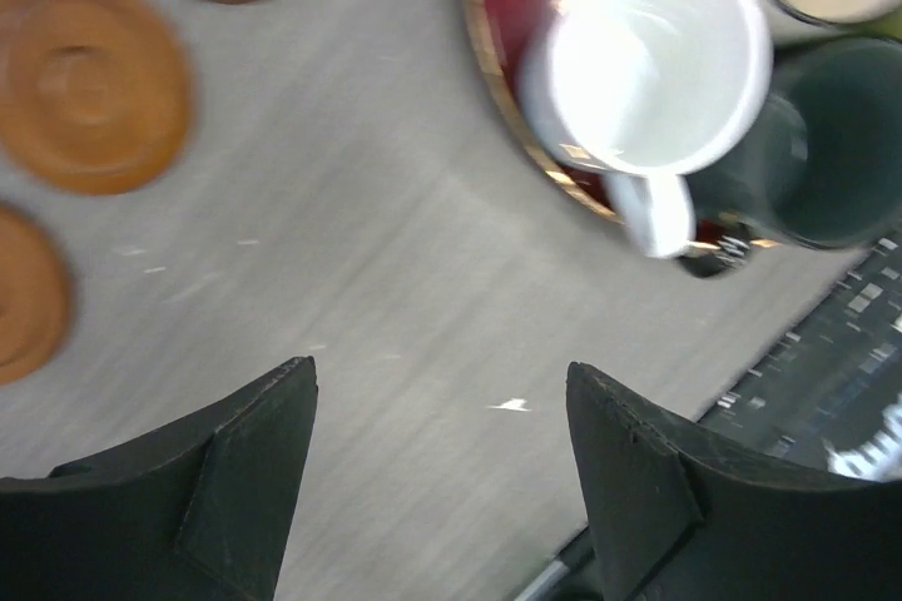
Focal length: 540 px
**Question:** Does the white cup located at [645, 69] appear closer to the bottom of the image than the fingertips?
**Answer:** No

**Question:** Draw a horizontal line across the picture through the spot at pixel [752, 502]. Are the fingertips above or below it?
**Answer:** Above

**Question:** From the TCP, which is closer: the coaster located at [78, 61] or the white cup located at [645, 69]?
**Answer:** The white cup

